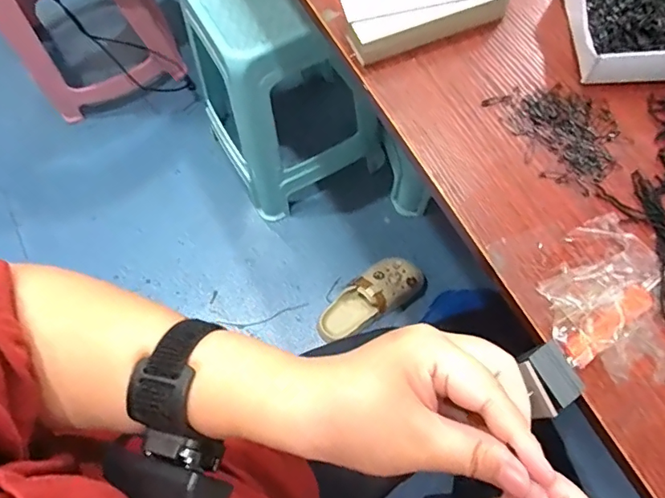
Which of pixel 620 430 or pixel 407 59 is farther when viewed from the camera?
pixel 407 59

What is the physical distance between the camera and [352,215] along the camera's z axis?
114.6 centimetres

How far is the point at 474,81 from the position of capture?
1.178 feet

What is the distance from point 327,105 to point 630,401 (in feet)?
3.60

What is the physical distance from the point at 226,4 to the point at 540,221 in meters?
0.66

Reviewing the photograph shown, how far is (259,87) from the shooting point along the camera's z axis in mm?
785

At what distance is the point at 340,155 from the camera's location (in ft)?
3.42

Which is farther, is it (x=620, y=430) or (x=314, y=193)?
(x=314, y=193)

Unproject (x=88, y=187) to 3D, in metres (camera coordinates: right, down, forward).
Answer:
(-0.623, -0.158, 1.252)

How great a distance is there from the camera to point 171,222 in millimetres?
1204

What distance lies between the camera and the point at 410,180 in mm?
1093

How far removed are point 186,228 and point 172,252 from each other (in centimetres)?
6.8

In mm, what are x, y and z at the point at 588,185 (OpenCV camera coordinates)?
(175, -43, 321)

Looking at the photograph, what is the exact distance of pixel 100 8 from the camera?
1427 millimetres

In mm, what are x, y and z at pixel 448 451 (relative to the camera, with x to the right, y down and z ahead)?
(51, 89, 209)

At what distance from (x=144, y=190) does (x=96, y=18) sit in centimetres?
60.8

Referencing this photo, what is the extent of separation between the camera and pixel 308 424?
225mm

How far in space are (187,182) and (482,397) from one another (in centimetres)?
109.8

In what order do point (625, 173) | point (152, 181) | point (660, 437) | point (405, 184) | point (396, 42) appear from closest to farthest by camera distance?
point (660, 437)
point (625, 173)
point (396, 42)
point (405, 184)
point (152, 181)

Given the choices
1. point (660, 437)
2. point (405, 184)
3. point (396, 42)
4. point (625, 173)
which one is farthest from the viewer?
point (405, 184)

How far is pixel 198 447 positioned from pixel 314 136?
104.4 cm

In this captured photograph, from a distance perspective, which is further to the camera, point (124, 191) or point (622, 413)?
point (124, 191)

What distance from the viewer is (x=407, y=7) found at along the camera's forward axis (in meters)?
0.36
